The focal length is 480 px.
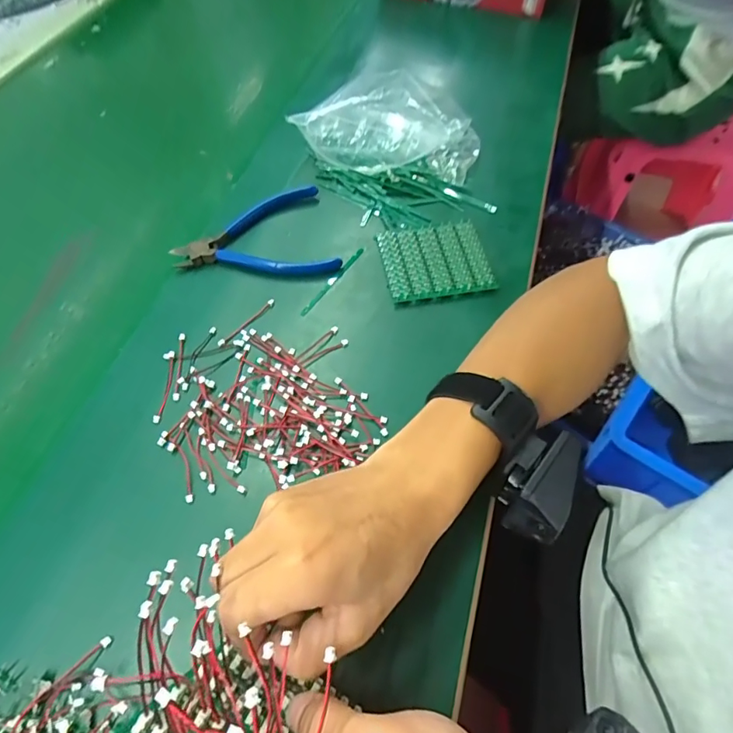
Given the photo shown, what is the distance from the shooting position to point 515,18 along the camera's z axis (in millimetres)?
694

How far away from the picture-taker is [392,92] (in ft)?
1.56

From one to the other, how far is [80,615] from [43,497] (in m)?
0.09

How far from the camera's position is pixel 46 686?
10.21 inches

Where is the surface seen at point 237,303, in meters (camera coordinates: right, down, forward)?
(-0.108, -0.052, 0.402)

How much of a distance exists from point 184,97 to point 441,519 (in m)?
1.13

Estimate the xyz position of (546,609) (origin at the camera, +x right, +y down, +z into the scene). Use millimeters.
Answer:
(185, 250, 493)

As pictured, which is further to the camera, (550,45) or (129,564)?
(550,45)

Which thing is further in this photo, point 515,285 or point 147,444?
point 515,285

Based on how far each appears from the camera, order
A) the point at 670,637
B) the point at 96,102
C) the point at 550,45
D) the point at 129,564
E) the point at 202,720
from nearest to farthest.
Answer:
the point at 202,720
the point at 129,564
the point at 670,637
the point at 550,45
the point at 96,102

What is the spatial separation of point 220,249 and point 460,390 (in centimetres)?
25.6

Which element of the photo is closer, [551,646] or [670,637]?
[670,637]

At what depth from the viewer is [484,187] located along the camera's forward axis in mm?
470

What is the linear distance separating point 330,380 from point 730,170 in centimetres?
125.5

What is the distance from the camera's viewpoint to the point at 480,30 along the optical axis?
699 millimetres

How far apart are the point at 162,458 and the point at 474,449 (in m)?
0.21

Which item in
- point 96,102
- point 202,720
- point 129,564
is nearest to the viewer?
point 202,720

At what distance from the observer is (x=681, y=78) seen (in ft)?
3.10

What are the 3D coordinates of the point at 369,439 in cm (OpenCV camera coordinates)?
(0.2, 5.1, 33.4)

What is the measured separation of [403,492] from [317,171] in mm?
381

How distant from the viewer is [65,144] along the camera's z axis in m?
0.87

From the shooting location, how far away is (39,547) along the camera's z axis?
12.38 inches

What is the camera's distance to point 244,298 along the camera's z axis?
1.335 ft
